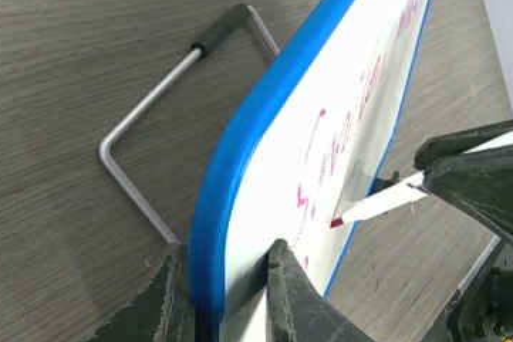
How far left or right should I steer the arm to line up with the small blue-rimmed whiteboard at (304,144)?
About 0.020 metres right.
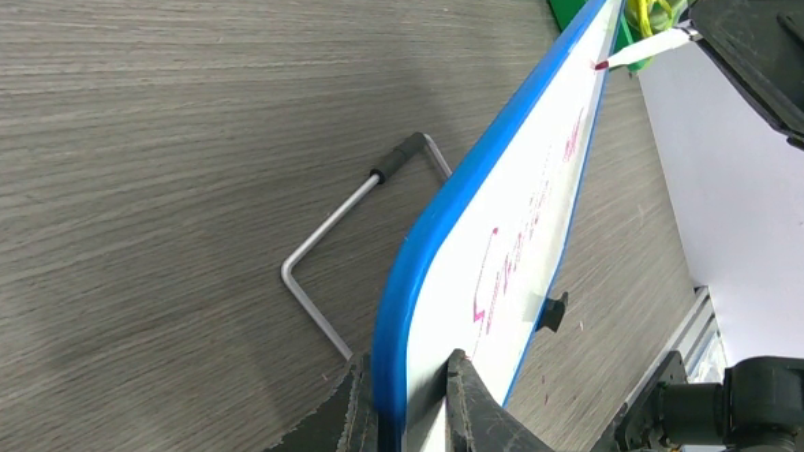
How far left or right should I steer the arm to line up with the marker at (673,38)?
About 0.125 metres right.
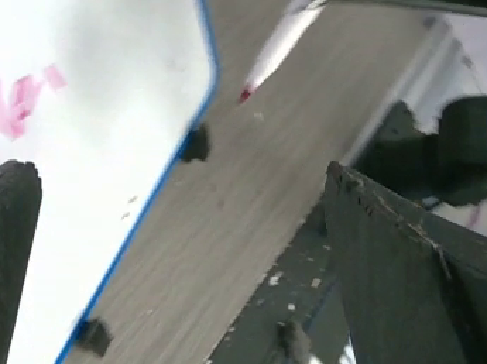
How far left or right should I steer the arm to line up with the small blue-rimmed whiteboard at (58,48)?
About 0.058 metres left.
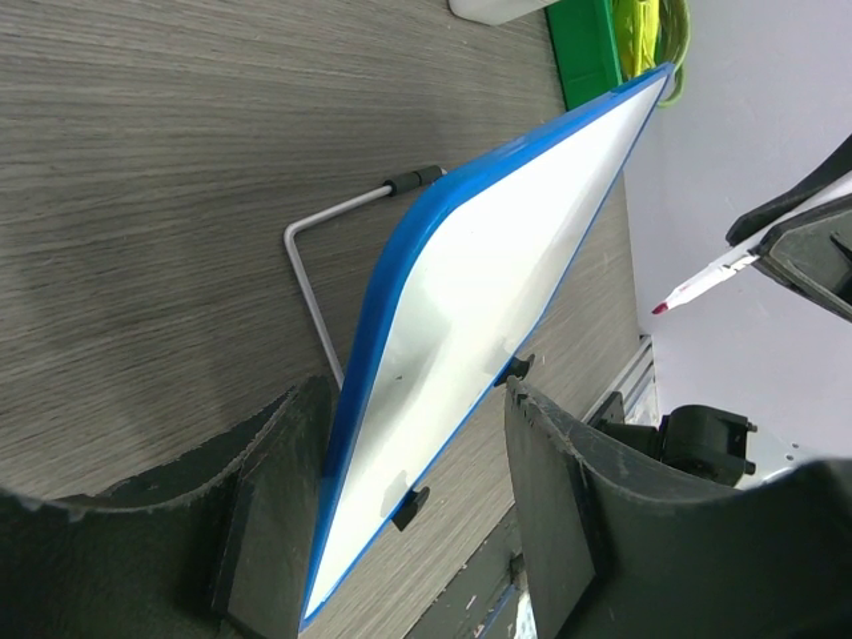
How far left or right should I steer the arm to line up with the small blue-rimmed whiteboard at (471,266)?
About 0.015 metres right.
